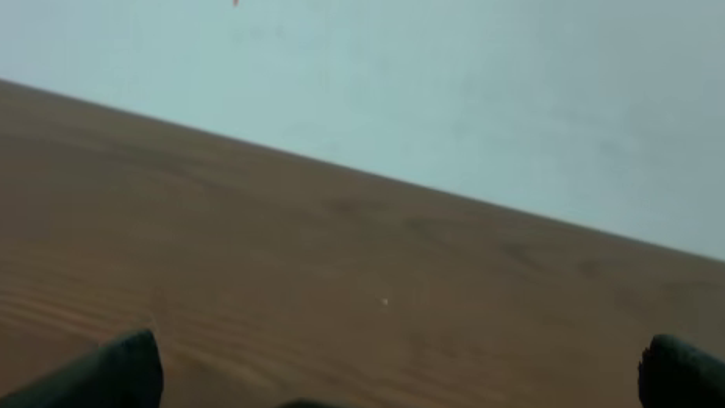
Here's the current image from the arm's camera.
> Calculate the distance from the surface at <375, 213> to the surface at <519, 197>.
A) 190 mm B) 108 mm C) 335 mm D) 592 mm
A
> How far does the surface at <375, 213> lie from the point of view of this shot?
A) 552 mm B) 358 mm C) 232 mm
A
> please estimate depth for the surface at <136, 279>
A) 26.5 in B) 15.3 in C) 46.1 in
B
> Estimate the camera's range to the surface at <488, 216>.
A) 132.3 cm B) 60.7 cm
B
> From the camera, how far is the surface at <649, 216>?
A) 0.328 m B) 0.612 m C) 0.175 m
B
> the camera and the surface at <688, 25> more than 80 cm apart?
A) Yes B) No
B
